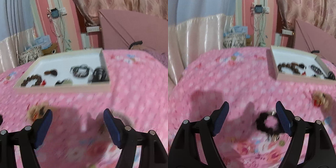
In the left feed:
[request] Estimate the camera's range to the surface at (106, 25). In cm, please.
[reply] That's 78 centimetres.
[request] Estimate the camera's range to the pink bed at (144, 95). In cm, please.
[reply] That's 20 centimetres.
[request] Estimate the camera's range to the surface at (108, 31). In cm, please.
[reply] That's 82 centimetres.
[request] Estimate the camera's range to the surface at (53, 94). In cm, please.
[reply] That's 26 centimetres.
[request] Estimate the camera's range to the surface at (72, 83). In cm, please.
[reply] That's 27 centimetres.
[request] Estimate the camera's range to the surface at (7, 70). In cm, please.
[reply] That's 50 centimetres.
